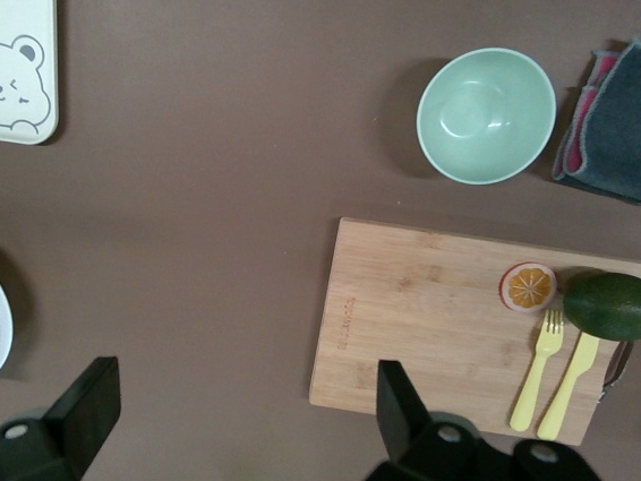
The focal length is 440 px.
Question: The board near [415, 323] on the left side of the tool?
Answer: No

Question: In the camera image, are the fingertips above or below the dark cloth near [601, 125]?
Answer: Below

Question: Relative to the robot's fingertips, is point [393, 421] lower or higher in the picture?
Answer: Lower

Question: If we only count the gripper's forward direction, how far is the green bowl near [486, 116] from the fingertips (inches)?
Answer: 11 inches

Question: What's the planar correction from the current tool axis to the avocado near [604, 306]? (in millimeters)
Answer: 319 millimeters to the right, then 59 millimeters down

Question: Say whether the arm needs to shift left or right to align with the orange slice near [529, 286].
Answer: Right

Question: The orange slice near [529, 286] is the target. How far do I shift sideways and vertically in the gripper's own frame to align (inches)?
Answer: 11 inches to the right, then 2 inches down

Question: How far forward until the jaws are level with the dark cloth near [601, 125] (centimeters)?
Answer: 26 centimeters

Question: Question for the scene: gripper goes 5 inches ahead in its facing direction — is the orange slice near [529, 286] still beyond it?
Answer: Yes

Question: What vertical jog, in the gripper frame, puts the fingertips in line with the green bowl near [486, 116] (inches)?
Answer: 5 inches up

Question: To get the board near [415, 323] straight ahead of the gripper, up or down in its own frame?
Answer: Down

